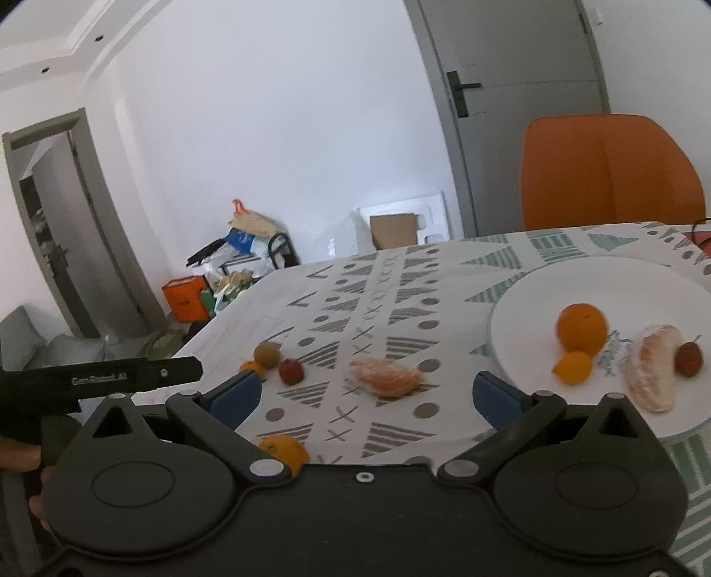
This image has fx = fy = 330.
Measure the straight-line distance from point (416, 427) to the small yellow-orange fruit at (572, 367). (in cm) Tell me briefly.

My estimate is 11.6 centimetres.

How far is the small yellow-orange fruit at (572, 367) from where the picture was taken in cm? Tell me briefly.

I'd say 18.9 centimetres.

The orange fruit at (285, 448) and point (319, 315): which one is nearer to the camera? Tell me briefly.

Going with the orange fruit at (285, 448).

Quick one: point (389, 157) nearer the lens than the white plate at (533, 293)? Reply YES or NO.

NO

Depth of point (201, 124) from the viewer in cm? Tell me briefly.

Roughly 174.6 centimetres.

Less than 40 centimetres from the camera: is that where point (416, 427) is? Reply YES or NO.

YES

Estimate how far from the lens point (146, 330) is. (in cm) Tell me briefly.

Roughly 251.6 centimetres from the viewpoint.

